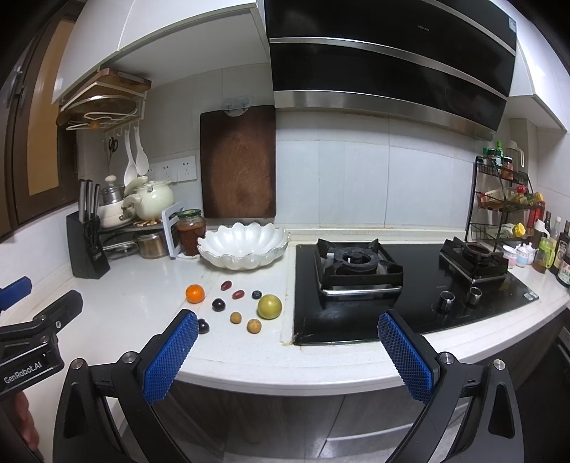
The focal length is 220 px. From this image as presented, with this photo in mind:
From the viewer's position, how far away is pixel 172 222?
664 millimetres

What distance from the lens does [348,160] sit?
0.702 m

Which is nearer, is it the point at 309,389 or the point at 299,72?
the point at 309,389

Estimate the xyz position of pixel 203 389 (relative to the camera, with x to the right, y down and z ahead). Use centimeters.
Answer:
(-14.9, 25.8, 30.8)

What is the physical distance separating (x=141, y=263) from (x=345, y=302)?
2.213 feet

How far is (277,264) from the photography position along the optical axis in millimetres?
637

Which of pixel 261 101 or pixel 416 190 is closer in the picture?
pixel 261 101

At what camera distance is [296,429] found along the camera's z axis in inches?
15.09

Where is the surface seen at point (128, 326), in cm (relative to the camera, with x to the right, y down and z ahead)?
(-34.9, 17.9, 36.1)

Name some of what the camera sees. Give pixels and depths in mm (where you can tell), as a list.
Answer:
- white scalloped ceramic bowl [243,245]: 749 mm
- black glass gas hob [402,289]
- yellow-green round fruit [269,306]: 404 mm
- green lid [190,213]: 656 mm
- round orange tangerine [195,293]: 451 mm

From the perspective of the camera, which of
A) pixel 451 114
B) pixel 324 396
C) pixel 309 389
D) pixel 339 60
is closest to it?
pixel 309 389

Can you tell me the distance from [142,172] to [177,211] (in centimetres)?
21.0

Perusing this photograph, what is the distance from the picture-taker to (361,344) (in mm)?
341

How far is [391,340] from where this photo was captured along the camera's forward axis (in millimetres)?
91

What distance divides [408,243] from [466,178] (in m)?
0.421

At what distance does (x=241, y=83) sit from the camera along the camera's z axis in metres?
0.606

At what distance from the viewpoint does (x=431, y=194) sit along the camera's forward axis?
72.4 centimetres

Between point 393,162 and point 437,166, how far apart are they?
0.669ft
